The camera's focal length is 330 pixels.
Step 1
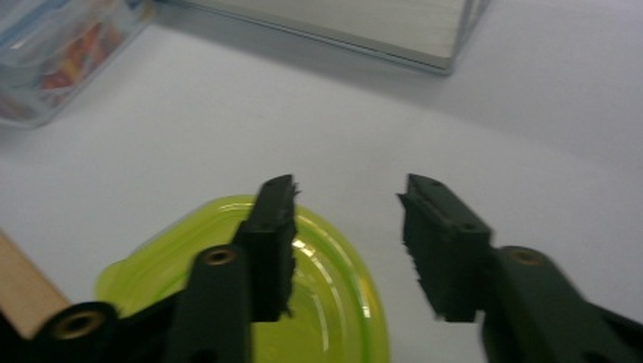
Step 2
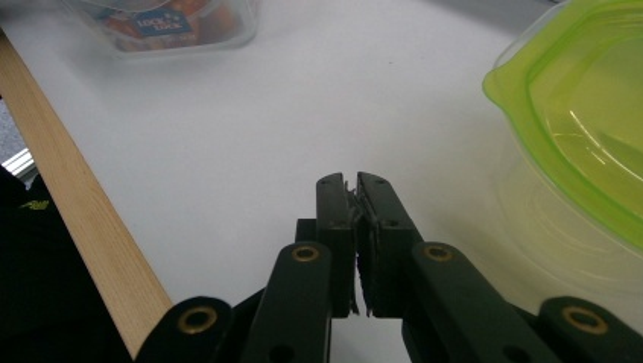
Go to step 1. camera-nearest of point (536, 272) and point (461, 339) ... point (536, 272)
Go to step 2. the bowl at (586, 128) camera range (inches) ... 6.3
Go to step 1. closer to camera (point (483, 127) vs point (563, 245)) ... point (563, 245)
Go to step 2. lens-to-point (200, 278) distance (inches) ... 6.1
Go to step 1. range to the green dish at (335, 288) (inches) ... 7.1
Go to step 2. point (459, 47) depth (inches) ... 7.8
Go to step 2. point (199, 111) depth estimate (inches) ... 8.0
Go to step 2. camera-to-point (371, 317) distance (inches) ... 5.4
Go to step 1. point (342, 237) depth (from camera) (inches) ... 7.7
